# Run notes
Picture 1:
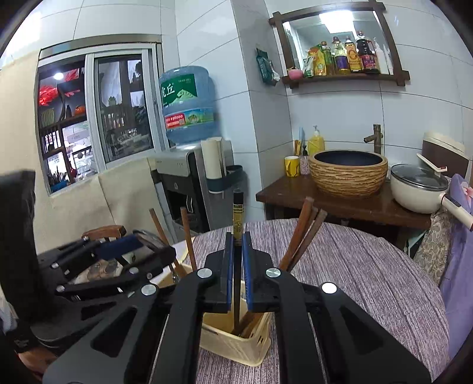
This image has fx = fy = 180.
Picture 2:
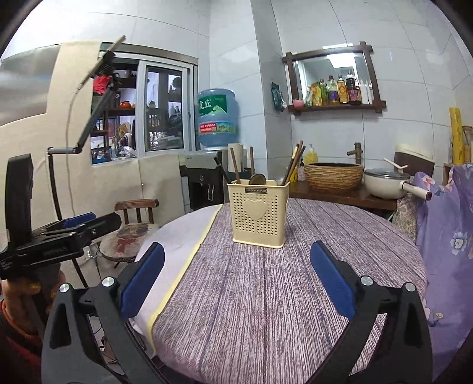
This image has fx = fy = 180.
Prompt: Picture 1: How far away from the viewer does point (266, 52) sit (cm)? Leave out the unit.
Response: 77.0

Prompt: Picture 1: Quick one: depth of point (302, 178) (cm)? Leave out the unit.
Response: 94.3

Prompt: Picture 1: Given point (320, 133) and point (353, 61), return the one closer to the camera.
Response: point (353, 61)

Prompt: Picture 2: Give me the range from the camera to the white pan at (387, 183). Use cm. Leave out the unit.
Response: 63.0

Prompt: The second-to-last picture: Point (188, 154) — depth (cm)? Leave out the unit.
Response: 73.1

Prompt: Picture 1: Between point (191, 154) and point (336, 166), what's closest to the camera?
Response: point (336, 166)

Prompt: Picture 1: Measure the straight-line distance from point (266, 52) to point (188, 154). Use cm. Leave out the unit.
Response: 70.5

